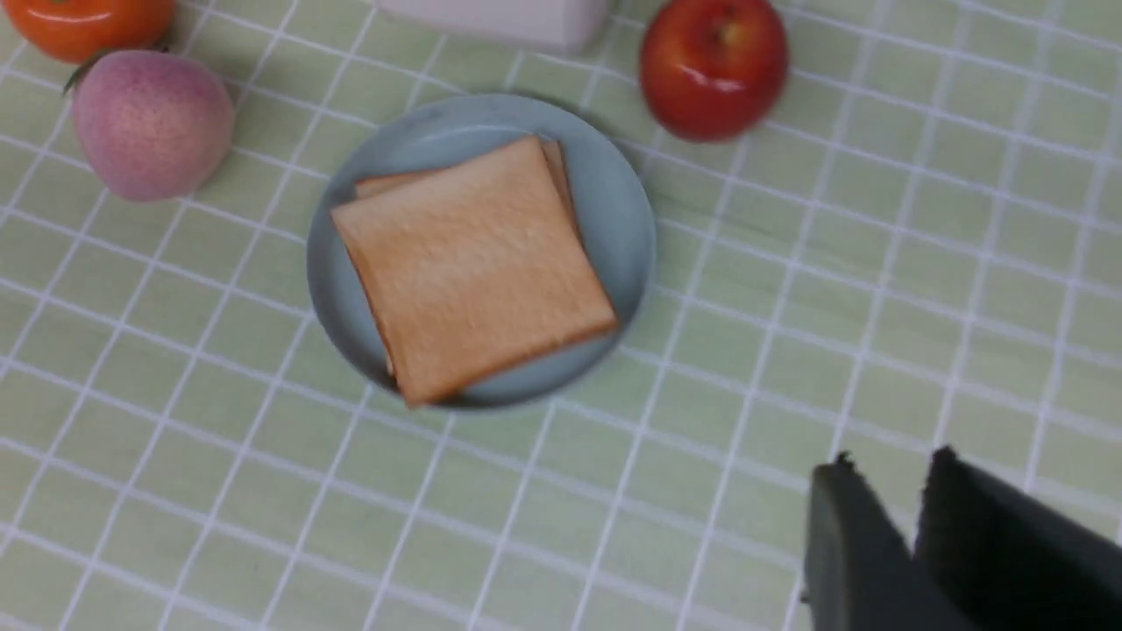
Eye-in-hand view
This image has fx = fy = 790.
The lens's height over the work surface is 41 cm.
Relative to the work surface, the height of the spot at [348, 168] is 2 cm.
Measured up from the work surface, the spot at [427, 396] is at 3 cm.
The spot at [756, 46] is 7 cm above the work surface.
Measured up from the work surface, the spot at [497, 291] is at 3 cm.
